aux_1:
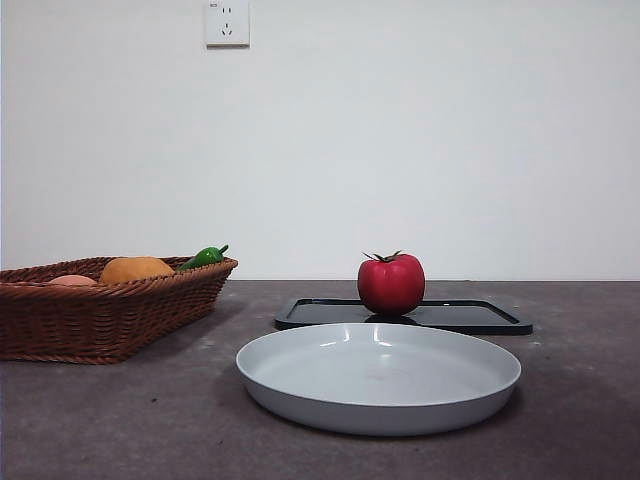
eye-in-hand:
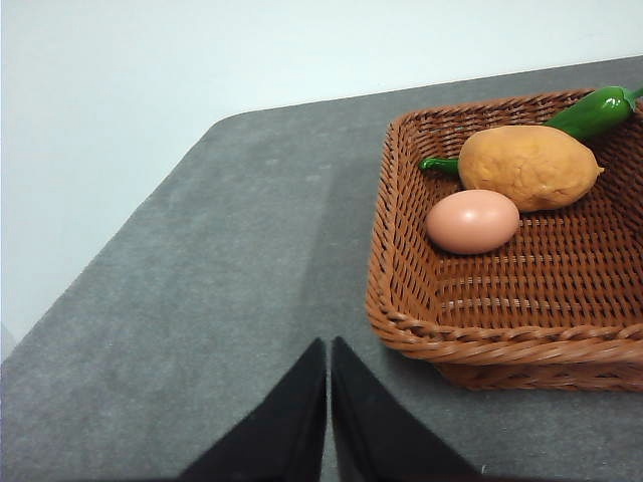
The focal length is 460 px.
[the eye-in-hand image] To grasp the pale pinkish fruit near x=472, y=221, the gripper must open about 0.060 m.
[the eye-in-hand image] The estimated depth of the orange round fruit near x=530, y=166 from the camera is 0.307 m.
